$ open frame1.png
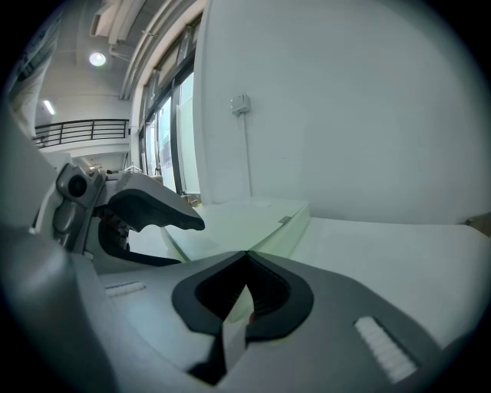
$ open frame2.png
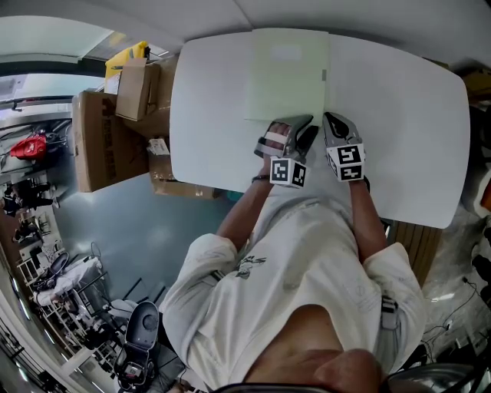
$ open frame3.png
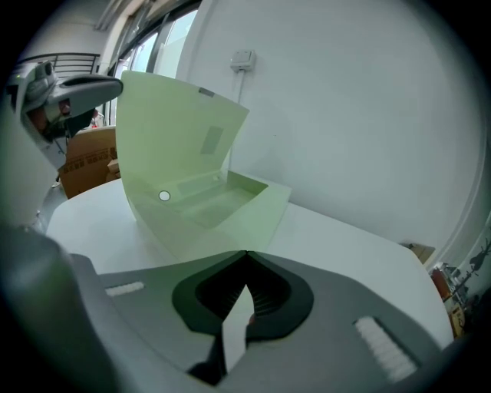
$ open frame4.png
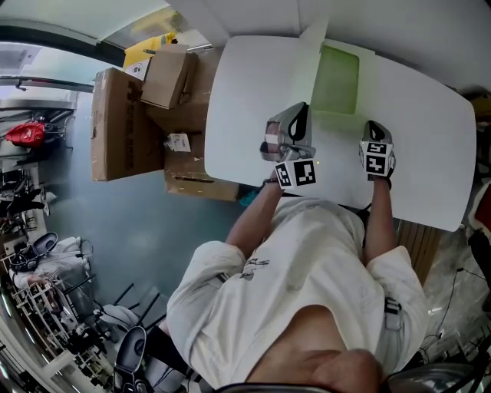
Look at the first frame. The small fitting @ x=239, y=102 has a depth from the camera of 45 cm.
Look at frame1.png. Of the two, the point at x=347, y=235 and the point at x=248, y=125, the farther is the point at x=248, y=125.
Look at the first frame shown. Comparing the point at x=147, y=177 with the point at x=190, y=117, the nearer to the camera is the point at x=147, y=177.
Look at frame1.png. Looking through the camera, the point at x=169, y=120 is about 143 cm away.
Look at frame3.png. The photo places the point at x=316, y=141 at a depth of 35 cm.
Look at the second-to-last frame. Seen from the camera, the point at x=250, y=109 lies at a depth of 38 cm.
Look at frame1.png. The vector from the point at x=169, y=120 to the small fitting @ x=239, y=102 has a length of 171 cm.
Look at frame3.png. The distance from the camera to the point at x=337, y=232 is 27 cm.
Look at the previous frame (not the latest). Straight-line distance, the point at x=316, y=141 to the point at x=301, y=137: 6 cm.
